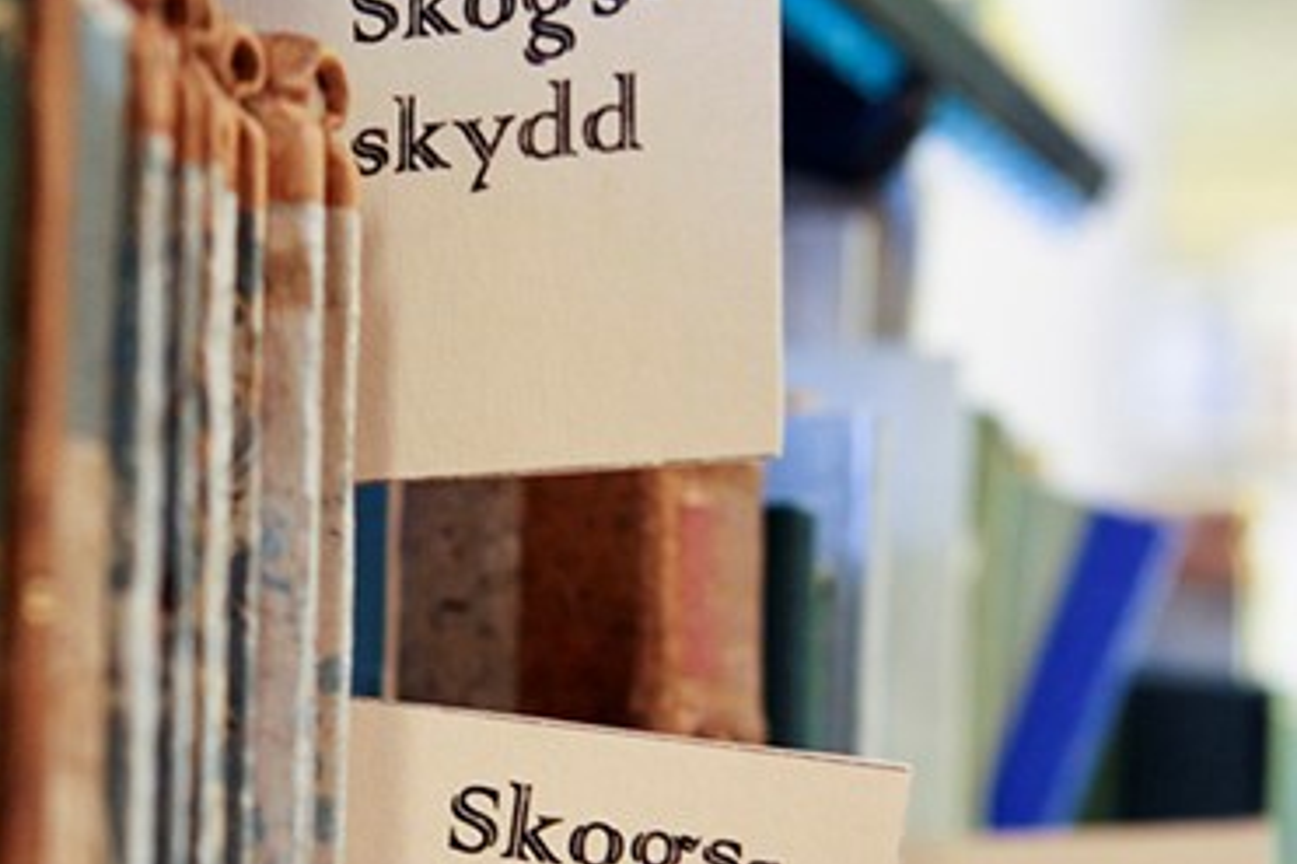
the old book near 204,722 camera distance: 46.6 cm
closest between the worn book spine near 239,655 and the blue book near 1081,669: The worn book spine
